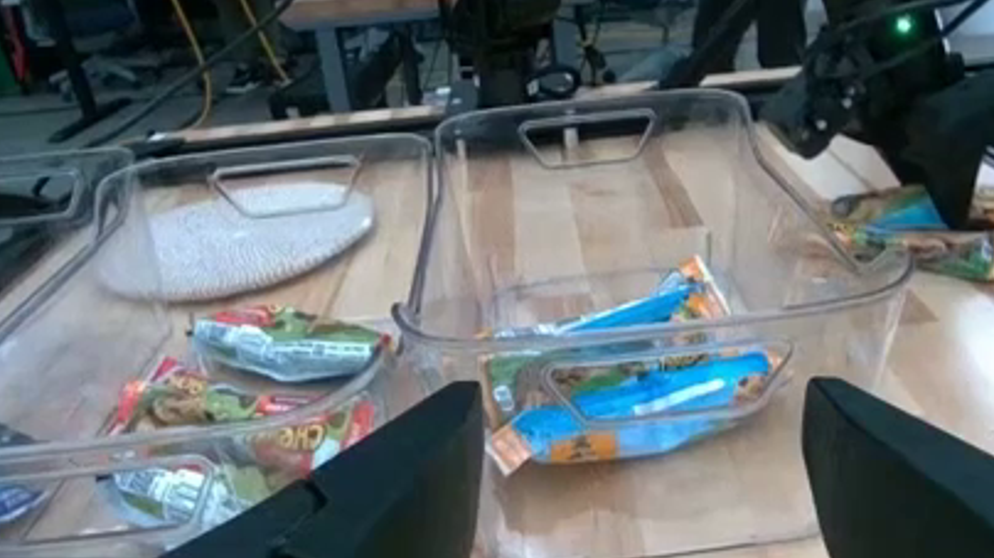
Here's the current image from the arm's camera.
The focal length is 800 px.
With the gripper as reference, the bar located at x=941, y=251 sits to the right.
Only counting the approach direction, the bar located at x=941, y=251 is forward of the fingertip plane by 34.5 cm.
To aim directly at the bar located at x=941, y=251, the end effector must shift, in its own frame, down.
